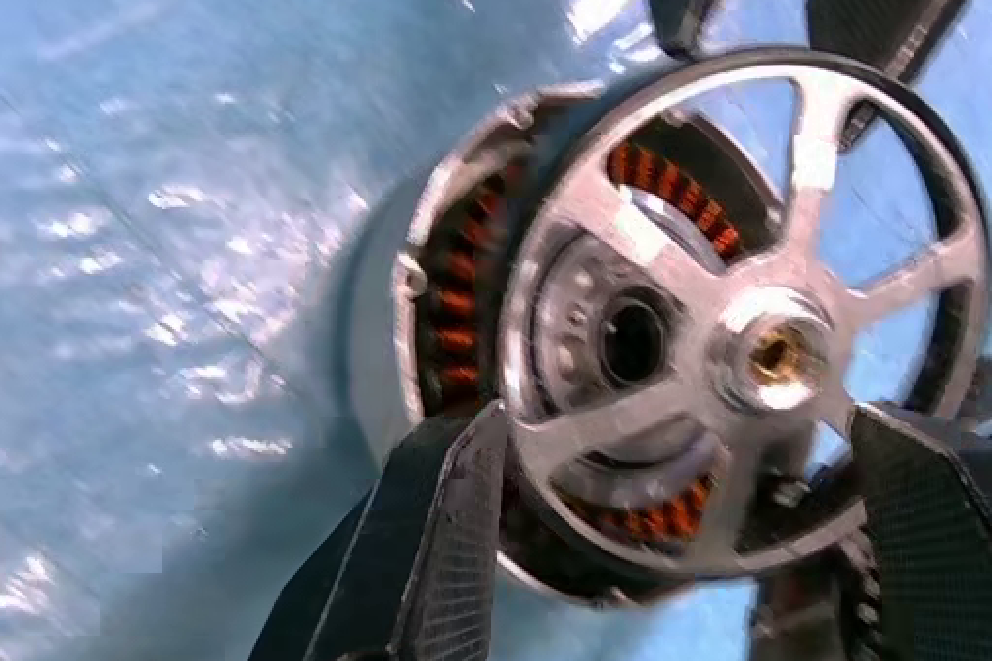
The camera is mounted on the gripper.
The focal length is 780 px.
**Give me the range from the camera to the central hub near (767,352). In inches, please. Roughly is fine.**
4in

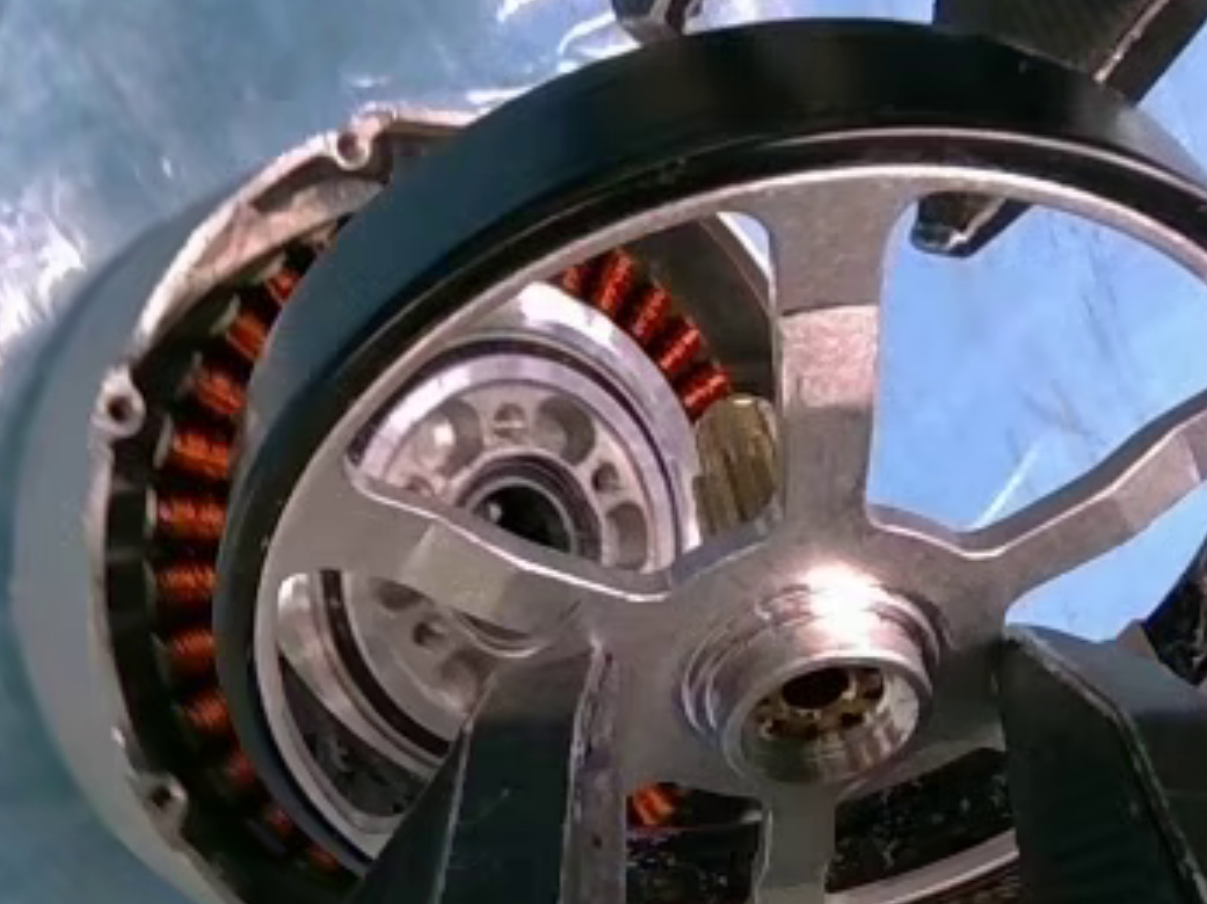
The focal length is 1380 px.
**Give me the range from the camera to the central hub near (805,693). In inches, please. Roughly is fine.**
4in

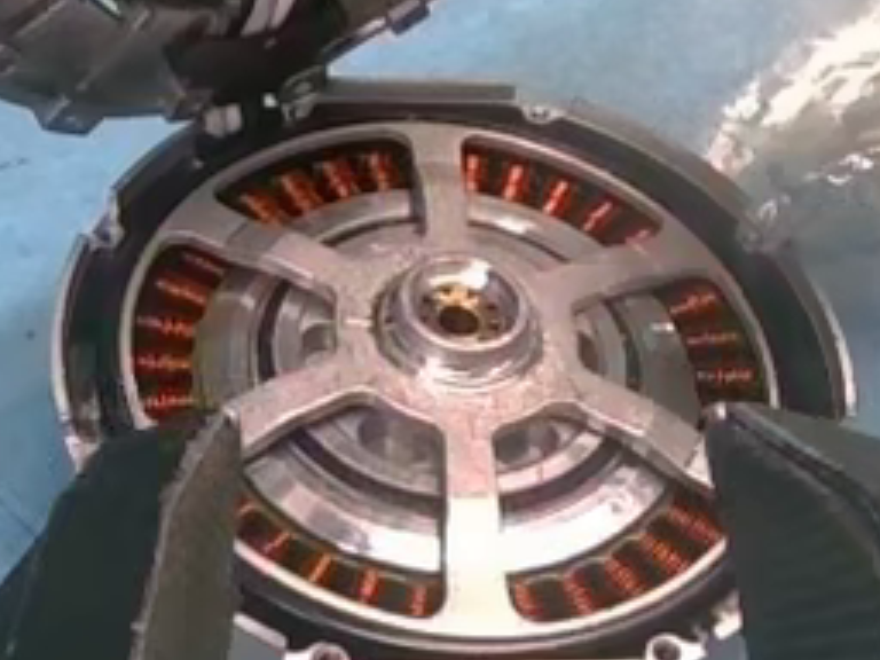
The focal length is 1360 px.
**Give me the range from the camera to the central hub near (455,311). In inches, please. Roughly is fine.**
7in

